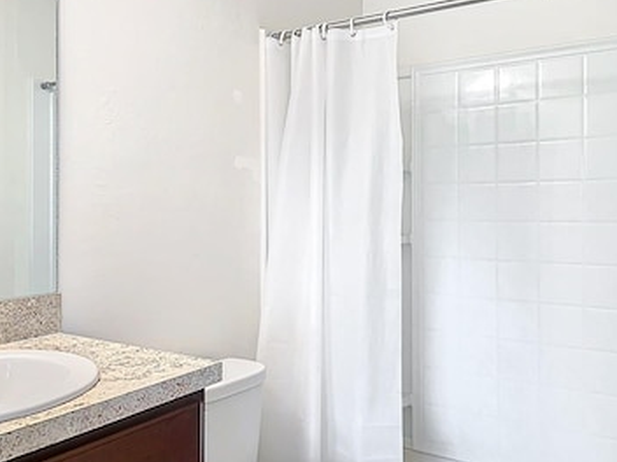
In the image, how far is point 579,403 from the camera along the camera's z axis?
96.5 inches

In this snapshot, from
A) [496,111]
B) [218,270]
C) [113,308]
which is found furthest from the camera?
[496,111]

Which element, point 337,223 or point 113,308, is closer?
point 113,308

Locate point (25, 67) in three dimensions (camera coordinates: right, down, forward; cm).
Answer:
(-69, -40, 150)

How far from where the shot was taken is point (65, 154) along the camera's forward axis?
1603mm

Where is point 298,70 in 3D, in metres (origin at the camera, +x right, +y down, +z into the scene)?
(-0.03, -0.57, 2.19)

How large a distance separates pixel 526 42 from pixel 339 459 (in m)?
1.81

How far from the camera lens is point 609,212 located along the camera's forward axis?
236cm

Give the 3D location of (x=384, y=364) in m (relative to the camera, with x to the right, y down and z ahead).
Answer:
(0.25, 0.44, 2.11)

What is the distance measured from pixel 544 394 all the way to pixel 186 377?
1.81 metres

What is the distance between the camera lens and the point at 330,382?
2175mm

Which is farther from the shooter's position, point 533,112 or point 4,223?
point 533,112

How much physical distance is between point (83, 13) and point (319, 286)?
113 centimetres

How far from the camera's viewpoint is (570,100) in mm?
2415

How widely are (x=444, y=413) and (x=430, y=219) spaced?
843 millimetres

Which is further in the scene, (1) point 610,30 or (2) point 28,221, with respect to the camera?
(1) point 610,30

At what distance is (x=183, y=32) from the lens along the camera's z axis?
6.38 ft

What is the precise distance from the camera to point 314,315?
2.16m

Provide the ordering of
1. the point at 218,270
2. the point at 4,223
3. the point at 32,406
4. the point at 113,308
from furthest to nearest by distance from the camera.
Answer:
the point at 218,270, the point at 113,308, the point at 4,223, the point at 32,406

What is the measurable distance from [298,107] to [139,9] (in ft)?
2.12

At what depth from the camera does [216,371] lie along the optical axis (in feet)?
4.07

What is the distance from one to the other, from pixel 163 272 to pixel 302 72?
0.85m

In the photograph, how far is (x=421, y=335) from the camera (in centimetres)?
280
